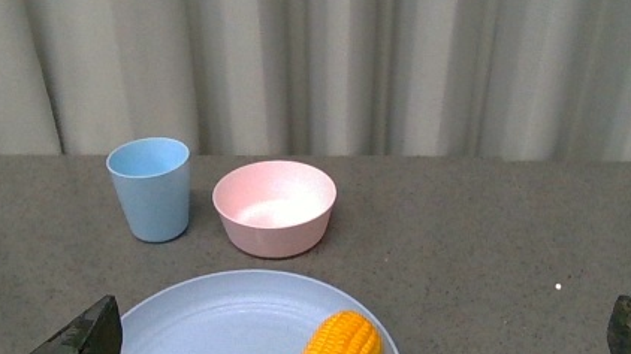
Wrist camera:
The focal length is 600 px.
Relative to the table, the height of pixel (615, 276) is 0 in.
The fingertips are 11 in off the table.
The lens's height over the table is 14 in.
